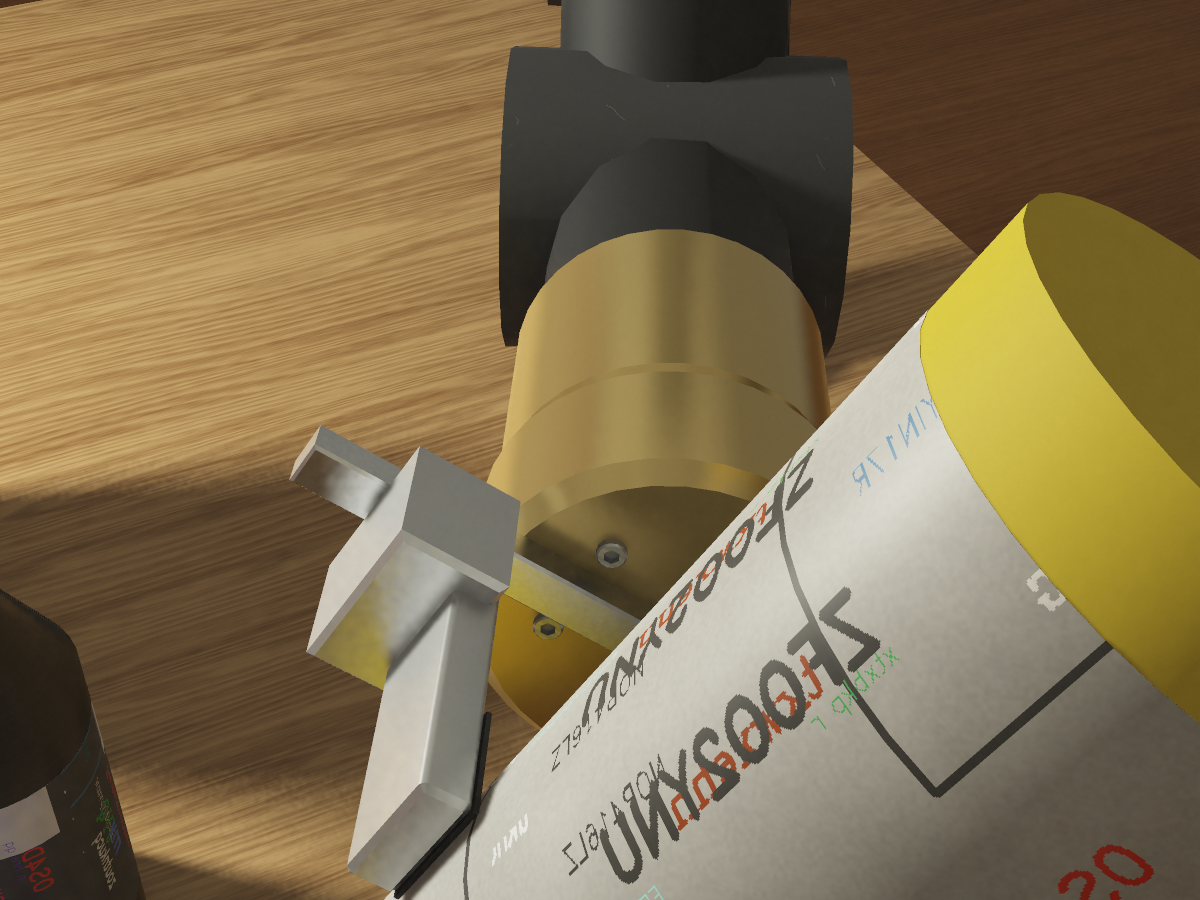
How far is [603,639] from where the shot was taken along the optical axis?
268 millimetres

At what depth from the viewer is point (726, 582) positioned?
0.18 metres

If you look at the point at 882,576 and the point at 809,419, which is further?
the point at 809,419

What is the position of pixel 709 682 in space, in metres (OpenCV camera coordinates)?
(0.011, 0.024, 0.173)

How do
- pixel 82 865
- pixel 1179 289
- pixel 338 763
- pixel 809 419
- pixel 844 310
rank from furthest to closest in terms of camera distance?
pixel 844 310 > pixel 338 763 > pixel 82 865 > pixel 809 419 > pixel 1179 289

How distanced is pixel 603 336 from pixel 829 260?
0.09 m

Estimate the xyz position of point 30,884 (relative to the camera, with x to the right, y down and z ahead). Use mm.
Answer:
(-151, 115, 449)

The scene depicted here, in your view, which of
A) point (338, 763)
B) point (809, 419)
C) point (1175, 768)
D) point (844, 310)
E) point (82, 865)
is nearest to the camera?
point (1175, 768)

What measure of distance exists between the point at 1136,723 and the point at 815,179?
0.24 m

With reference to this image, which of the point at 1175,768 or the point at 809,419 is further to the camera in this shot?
the point at 809,419

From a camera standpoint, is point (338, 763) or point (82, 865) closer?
point (82, 865)

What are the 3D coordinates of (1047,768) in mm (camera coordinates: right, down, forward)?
(39, 28, 149)

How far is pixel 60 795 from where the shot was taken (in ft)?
1.44

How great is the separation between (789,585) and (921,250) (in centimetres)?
63.6

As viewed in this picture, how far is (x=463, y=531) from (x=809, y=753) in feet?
0.29

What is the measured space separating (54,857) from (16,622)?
7.0cm

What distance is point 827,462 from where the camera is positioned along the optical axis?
0.17 m

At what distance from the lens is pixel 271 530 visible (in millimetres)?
635

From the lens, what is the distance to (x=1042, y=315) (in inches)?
5.89

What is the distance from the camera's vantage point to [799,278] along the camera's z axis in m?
0.37

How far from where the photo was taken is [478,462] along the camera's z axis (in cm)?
66.6

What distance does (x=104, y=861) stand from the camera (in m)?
0.47
